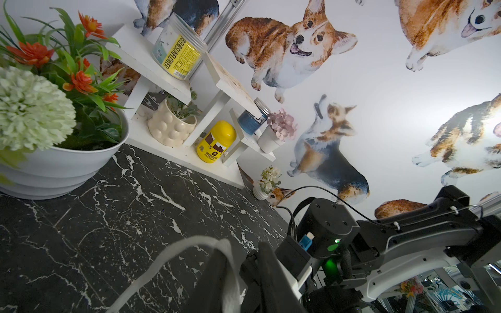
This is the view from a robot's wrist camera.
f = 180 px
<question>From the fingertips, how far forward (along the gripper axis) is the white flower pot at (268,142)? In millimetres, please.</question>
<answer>Around 394mm</answer>
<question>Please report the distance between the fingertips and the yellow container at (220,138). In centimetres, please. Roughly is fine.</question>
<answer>Around 41cm</answer>
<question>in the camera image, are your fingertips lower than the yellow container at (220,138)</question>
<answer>Yes</answer>
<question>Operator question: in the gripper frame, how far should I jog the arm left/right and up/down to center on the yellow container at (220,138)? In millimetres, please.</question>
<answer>70mm left, then 101mm down</answer>
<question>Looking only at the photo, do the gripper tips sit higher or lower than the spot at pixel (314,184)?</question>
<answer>Lower</answer>
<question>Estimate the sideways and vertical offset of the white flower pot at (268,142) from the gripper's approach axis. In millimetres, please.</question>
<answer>68mm right, then 113mm down</answer>
